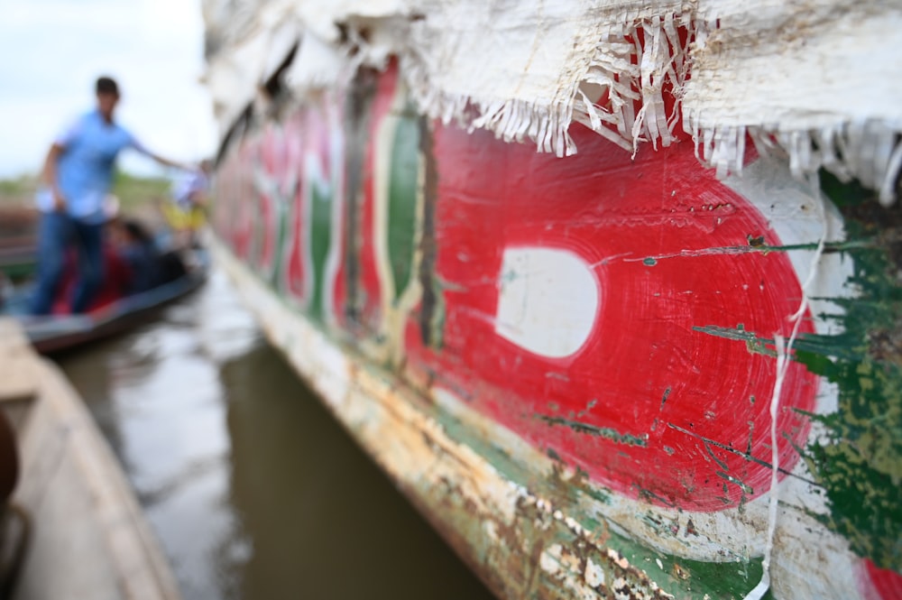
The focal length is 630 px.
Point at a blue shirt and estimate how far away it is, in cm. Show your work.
Pixel: (87, 165)
Opposite edges: (69, 213), (105, 121)
Span in pixels = sqrt((105 - 69)^2 + (213 - 121)^2) = 99 px
Actual span ≈ 64.2 cm
Depth = focal length * actual span / span in pixels = 630 * 64.2 / 99 = 408.5 cm
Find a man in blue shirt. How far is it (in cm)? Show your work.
Pixel: (80, 199)
Opposite edges: (50, 311), (109, 78)
Span in pixels = sqrt((109 - 50)^2 + (311 - 78)^2) = 240 px
Actual span ≈ 157.5 cm
Depth = focal length * actual span / span in pixels = 630 * 157.5 / 240 = 413.4 cm
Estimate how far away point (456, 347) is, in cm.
181.1
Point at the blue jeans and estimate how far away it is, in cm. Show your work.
Pixel: (56, 260)
Opposite edges: (48, 313), (73, 218)
Span in pixels = sqrt((73 - 48)^2 + (313 - 218)^2) = 98 px
Actual span ≈ 67.9 cm
Depth = focal length * actual span / span in pixels = 630 * 67.9 / 98 = 436.5 cm
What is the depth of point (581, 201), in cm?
147.6
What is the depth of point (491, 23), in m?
1.438
